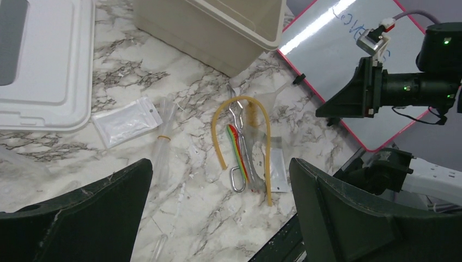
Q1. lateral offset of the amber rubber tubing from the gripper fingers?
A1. 31 mm to the right

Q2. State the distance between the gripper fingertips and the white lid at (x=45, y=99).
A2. 335 mm

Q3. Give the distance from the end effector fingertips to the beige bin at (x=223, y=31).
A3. 337 mm

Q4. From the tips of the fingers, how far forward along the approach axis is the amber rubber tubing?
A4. 306 mm

